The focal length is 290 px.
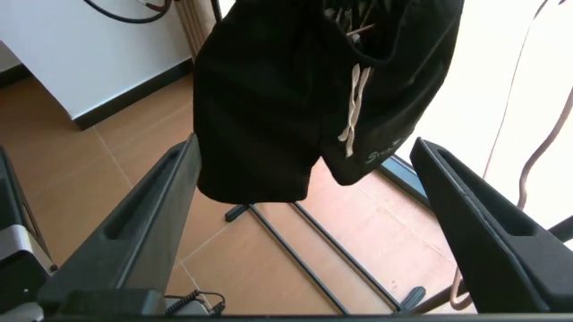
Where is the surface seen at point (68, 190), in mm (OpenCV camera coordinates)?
(-1096, 150, 1447)

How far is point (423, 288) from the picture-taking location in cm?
108.2

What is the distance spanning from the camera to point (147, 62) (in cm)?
176.8

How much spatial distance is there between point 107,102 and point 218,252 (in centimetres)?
118.8

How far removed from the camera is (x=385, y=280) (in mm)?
1106

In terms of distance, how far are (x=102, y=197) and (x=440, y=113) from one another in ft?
5.323

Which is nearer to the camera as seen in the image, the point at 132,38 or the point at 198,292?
the point at 198,292

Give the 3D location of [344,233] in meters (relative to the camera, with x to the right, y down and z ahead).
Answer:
(0.250, 0.305, 1.218)

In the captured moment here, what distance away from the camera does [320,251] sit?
3.899 feet

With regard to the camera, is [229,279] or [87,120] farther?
[87,120]

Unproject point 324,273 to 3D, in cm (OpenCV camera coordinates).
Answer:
(15.7, 44.2, 114.1)

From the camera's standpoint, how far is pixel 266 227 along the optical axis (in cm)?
126.5

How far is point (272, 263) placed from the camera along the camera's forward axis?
1.179 meters

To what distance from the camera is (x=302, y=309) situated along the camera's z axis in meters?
1.069

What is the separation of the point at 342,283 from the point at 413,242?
13.29 inches

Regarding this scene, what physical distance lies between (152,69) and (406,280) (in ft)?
5.936

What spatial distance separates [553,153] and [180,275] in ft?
4.773

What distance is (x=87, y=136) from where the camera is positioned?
165.6cm

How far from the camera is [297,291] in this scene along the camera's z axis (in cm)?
111.1

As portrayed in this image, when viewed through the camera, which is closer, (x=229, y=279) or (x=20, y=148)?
(x=229, y=279)

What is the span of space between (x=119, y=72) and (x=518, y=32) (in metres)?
1.882
